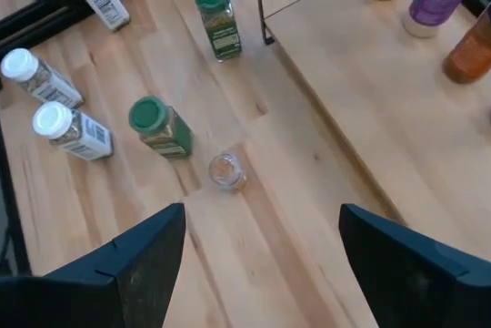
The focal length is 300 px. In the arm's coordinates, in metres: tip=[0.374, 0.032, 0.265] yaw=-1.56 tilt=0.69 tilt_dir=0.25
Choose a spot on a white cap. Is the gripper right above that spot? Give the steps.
White cap: at (54, 115)
Where the gripper would land: (285, 246)
Offset right in the picture ≈ -0.268 m
Offset up in the picture ≈ 0.149 m
Picture right, in the arm's axes = (cos(yaw), sin(yaw)) = (cos(-1.56), sin(-1.56)) = (0.011, -1.000)
Picture up, in the arm's axes = (-sin(yaw), cos(yaw)) = (1.000, 0.011)
Move = offset right × picture right + offset up × picture up = -0.268 × (0.011, -1.000) + 0.149 × (1.000, 0.011) = (0.146, 0.270) m
Target = tip + move = (0.374, 0.032) + (0.146, 0.270) = (0.520, 0.302) m
Length of the move = √(0.146² + 0.270²) = 0.307 m
Lined up (within 0.02 m)? 0.307 ≥ 0.02, so no
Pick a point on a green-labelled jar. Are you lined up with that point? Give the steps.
Green-labelled jar: at (156, 122)
Where the gripper would land: (285, 246)
Offset right in the picture ≈ -0.132 m
Offset up in the picture ≈ 0.128 m
Picture right, in the arm's axes = (cos(yaw), sin(yaw)) = (cos(-1.56), sin(-1.56)) = (0.011, -1.000)
Picture up, in the arm's axes = (-sin(yaw), cos(yaw)) = (1.000, 0.011)
Move = offset right × picture right + offset up × picture up = -0.132 × (0.011, -1.000) + 0.128 × (1.000, 0.011) = (0.127, 0.133) m
Target = tip + move = (0.374, 0.032) + (0.127, 0.133) = (0.501, 0.165) m
Length of the move = √(0.127² + 0.133²) = 0.184 m
Lined up (within 0.02 m)? 0.184 ≥ 0.02, so no
